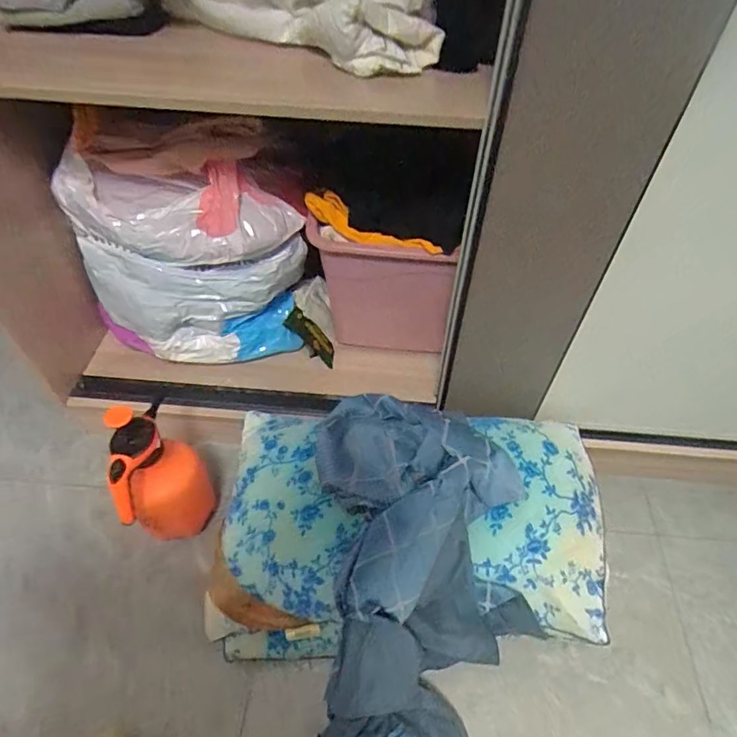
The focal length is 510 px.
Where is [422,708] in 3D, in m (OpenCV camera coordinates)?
(0.085, 0.532, 0.782)

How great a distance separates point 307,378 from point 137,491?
0.461m

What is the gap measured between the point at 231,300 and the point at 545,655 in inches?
36.43

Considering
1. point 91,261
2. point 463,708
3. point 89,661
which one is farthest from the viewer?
point 91,261

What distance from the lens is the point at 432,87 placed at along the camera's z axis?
2.914ft

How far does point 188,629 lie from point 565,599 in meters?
0.708

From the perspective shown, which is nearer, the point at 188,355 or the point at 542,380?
the point at 542,380

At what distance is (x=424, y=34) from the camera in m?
0.687

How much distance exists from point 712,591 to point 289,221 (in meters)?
1.146

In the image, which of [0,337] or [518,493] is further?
[0,337]

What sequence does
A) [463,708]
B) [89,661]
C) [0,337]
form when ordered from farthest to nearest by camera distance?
[0,337]
[89,661]
[463,708]

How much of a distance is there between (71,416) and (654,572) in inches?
52.15

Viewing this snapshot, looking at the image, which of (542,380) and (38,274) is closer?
(542,380)

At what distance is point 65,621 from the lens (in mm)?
1016

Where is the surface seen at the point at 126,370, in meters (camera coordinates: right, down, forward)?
(-0.583, 0.006, 1.240)

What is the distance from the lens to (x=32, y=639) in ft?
3.260

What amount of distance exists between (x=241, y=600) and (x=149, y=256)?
2.201 ft

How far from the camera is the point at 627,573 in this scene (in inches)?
39.81

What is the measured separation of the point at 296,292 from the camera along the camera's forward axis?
1.179m

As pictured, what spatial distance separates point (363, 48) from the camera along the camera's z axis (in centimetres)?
67.1

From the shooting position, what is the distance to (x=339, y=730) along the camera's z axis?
82.1 cm

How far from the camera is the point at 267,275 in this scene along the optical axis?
107.1 centimetres

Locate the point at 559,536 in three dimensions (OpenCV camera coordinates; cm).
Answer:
(31.8, 28.1, 83.4)
